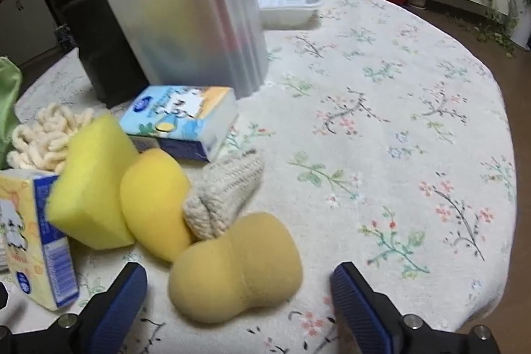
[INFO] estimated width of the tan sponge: 0.032 meters
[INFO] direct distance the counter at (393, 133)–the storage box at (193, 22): 0.156 meters
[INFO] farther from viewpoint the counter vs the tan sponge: The counter
